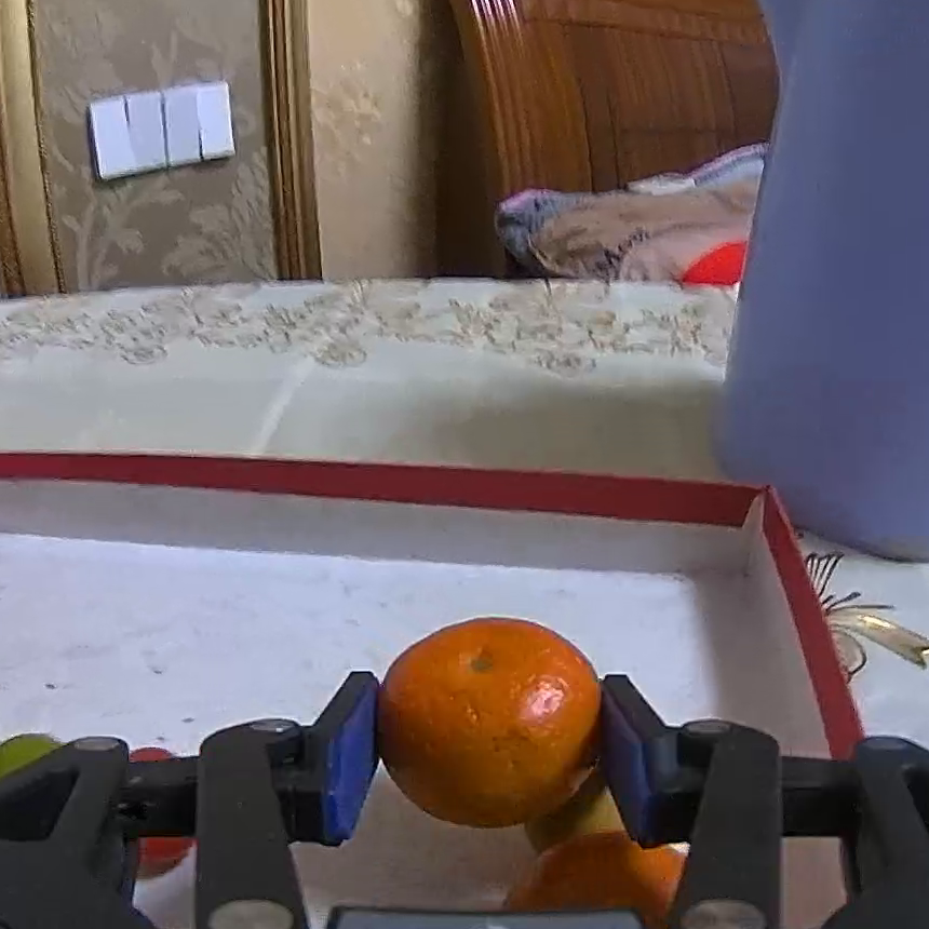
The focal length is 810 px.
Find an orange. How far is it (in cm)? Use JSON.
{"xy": [488, 709], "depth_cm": 12.4}
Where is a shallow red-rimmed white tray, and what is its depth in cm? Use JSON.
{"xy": [159, 596], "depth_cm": 25.0}
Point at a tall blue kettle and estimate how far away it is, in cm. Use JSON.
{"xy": [915, 338], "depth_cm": 24.7}
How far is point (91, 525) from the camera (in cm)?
27.1
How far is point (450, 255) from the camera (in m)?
1.171
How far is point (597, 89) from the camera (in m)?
1.146
